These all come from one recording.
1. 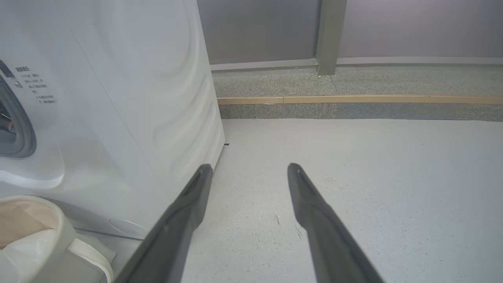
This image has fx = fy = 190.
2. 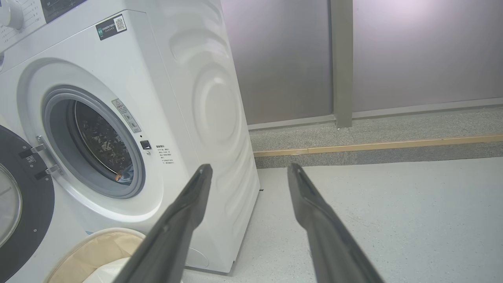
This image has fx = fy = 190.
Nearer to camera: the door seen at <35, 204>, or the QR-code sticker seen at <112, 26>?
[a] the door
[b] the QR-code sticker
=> b
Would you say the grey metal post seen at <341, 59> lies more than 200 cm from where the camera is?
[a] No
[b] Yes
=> a
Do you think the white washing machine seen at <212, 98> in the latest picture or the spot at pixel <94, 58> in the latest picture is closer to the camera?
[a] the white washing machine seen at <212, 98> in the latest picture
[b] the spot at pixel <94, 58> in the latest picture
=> b
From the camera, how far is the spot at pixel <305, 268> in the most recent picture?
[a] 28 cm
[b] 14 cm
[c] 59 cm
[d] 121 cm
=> c
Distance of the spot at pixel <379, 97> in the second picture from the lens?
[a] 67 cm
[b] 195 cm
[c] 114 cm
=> c
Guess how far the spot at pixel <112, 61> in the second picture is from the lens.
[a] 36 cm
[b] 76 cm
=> a
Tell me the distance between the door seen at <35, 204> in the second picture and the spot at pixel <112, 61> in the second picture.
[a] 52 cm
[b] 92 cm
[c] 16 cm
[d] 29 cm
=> a
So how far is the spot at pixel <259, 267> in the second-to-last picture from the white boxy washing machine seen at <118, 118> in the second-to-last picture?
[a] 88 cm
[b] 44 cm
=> b
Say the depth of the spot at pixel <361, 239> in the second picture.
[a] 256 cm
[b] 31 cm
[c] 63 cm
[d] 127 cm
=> c
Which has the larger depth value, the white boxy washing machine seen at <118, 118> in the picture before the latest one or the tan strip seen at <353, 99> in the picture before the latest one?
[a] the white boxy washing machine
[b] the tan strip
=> b
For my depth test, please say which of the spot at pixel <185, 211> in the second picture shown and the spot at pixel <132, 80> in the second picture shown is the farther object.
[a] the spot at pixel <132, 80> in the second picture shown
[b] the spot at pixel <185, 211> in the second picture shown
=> a
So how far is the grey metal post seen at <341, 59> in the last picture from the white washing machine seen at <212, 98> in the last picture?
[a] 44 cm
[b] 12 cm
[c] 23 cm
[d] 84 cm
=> d
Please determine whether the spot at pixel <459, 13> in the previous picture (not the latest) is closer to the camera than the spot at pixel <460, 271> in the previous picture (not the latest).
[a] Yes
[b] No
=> b
